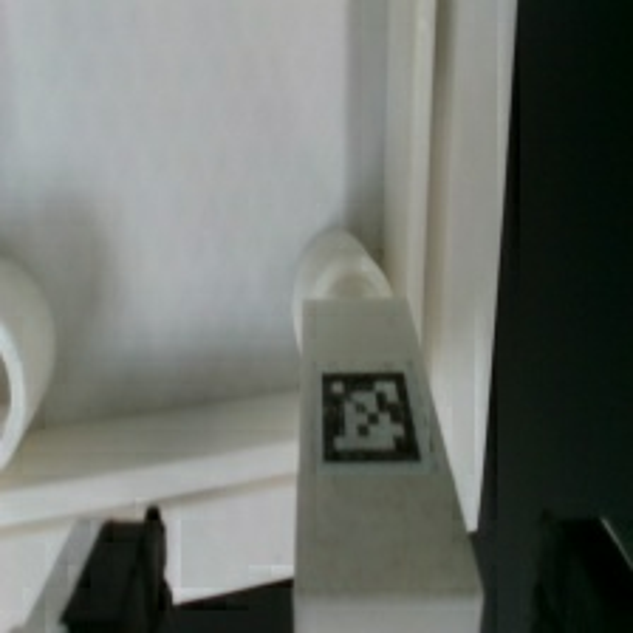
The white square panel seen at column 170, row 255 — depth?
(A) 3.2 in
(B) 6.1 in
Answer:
(B)
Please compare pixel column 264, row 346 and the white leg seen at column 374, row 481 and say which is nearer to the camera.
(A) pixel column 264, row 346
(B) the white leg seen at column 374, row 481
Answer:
(B)
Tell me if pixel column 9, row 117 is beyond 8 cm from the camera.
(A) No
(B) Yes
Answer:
(B)
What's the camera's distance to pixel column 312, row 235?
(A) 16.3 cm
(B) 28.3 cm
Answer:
(A)
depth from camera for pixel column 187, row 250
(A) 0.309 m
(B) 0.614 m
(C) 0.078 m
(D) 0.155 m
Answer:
(D)
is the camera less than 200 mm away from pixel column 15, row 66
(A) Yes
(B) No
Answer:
(A)
